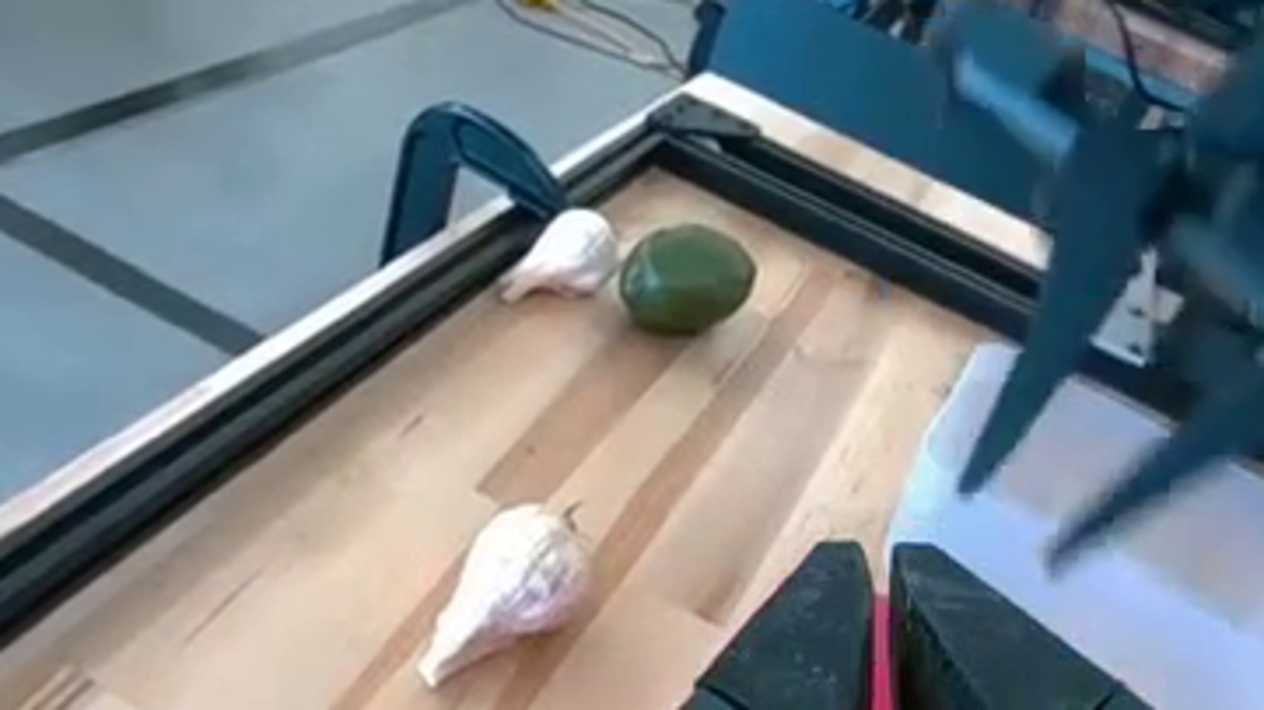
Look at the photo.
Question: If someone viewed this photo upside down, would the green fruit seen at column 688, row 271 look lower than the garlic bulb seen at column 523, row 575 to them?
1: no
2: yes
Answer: 2

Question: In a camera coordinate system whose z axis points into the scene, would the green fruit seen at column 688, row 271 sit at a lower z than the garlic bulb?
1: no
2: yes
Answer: 1

